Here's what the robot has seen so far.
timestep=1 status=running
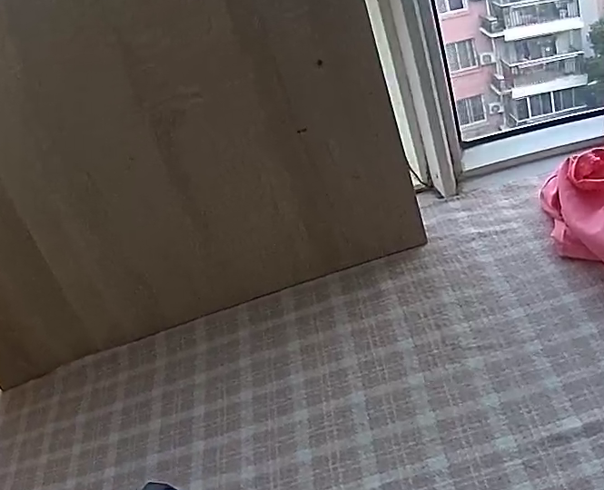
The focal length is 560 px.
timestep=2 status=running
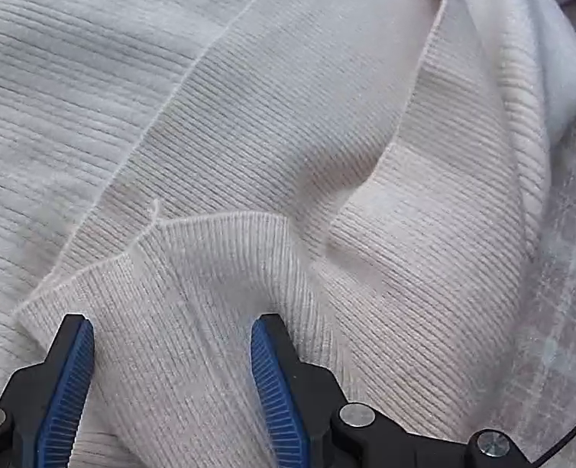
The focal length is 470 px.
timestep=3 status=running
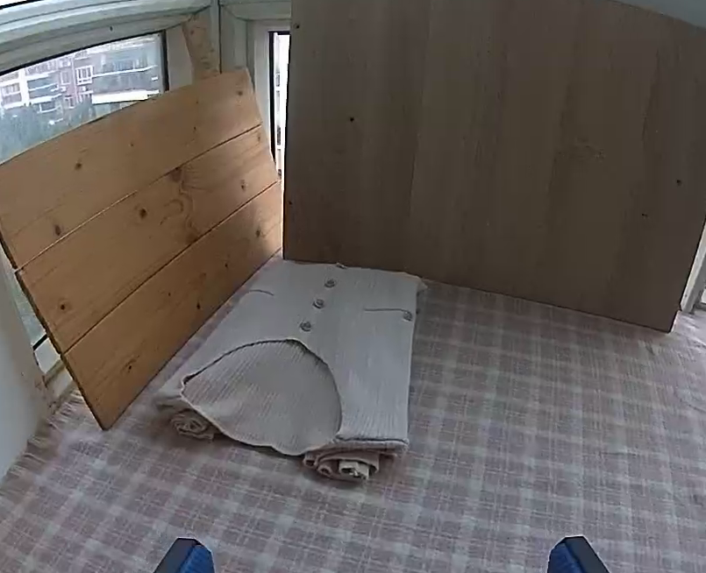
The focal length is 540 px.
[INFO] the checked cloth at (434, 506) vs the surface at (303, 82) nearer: The checked cloth at (434, 506).
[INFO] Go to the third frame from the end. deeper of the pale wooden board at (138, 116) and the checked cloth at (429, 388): The pale wooden board.
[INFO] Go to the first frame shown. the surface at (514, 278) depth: 48.0 cm.
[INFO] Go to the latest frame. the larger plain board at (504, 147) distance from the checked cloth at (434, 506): 46.8 cm.
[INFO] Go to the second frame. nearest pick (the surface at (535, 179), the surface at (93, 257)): The surface at (93, 257).
